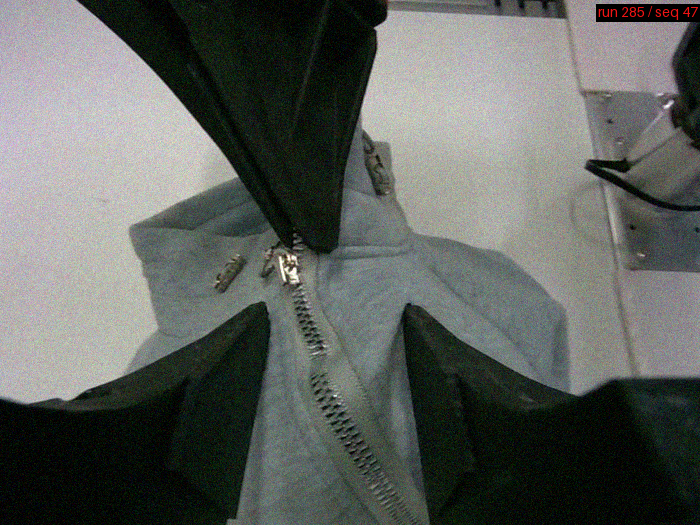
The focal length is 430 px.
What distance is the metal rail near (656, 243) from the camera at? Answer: around 0.390 m
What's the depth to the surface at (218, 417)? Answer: around 0.098 m
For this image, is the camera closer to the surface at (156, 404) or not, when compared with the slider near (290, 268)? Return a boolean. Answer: true
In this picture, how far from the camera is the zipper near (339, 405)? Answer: around 0.131 m
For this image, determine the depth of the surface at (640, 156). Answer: around 0.388 m
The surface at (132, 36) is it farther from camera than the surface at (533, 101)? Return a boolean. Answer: false
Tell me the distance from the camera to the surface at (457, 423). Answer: around 0.077 m
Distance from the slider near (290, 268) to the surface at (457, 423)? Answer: around 0.085 m
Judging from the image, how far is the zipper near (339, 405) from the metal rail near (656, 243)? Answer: around 0.389 m
